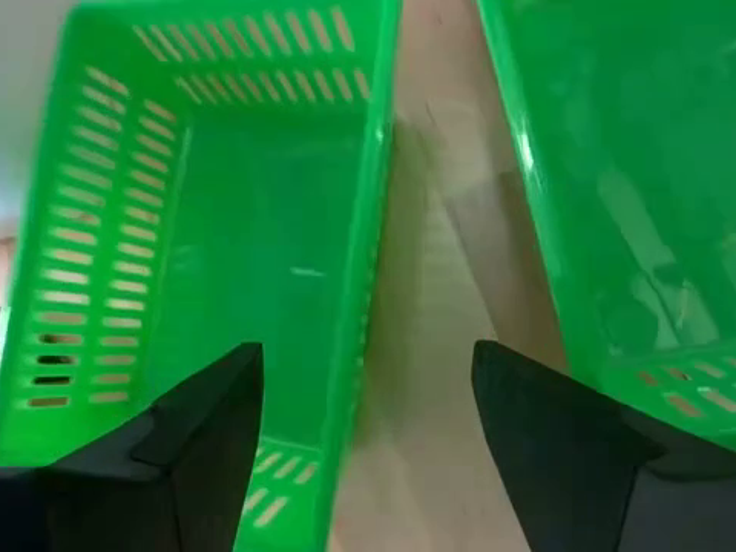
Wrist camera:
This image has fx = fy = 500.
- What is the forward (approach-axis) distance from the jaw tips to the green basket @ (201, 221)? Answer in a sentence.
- Projected onto the approach axis, the distance from the fingertips to the green basket @ (201, 221) comes to 101 millimetres.
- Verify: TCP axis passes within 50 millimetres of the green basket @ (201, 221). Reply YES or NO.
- NO
